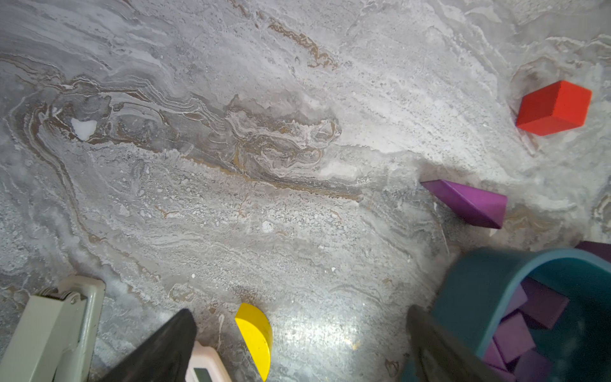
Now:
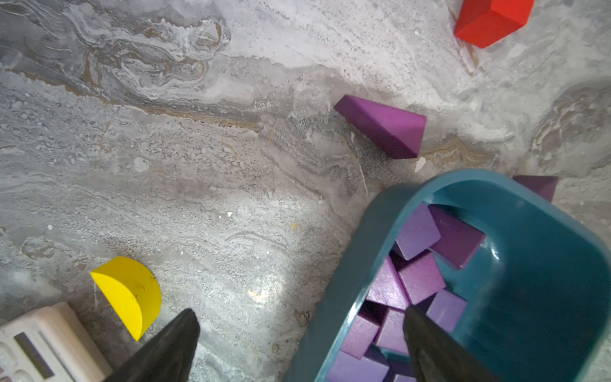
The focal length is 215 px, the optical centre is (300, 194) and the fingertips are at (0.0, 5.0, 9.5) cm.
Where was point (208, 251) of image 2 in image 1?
[314, 301]
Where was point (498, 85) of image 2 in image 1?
[557, 164]
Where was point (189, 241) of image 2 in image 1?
[299, 291]
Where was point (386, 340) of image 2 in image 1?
out of view
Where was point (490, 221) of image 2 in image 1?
[572, 287]
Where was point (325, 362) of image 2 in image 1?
out of view
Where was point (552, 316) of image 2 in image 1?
out of view
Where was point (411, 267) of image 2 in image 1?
[503, 326]
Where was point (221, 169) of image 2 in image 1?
[328, 231]
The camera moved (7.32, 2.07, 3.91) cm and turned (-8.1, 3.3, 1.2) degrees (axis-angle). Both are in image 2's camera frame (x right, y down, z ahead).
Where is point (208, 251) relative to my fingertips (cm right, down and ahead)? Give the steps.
Same point in image 1: (314, 301)
Lens distortion: small
Corrected for the turn = (314, 301) rotated by (8.1, -3.3, -1.2) degrees = (303, 265)
Disparity in x = 303 - 208 = 95 px
Pixels from centre = 303 - 300 = 3 px
Depth = (focal length × move right - pixels from centre × move ahead) / disparity = (215 × 7.32 - 3 × 3.91) / 95 = (1573.8 - 11.73) / 95 = 1562.07 / 95 = 16.4 cm
Right of the camera ≈ -7.0 cm
Down from the camera ≈ 4.0 cm
Offset = (right, down, depth) - fingertips = (-7.0, 4.0, 16.4) - (0.0, 5.0, 9.5) = (-7.0, -1.0, 6.9) cm
Between the fingers? no
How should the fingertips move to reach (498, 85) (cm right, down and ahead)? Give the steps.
Same point in image 1: (557, 164)
Lens distortion: small, but non-square pixels can throw off triangulation
Depth by eye ≈ 17.4 cm
Right of the camera ≈ 16.2 cm
Down from the camera ≈ -8.4 cm
Offset = (right, down, depth) - fingertips = (16.2, -8.4, 17.4) - (0.0, 5.0, 9.5) = (16.2, -13.4, 7.9) cm
Between the fingers? no
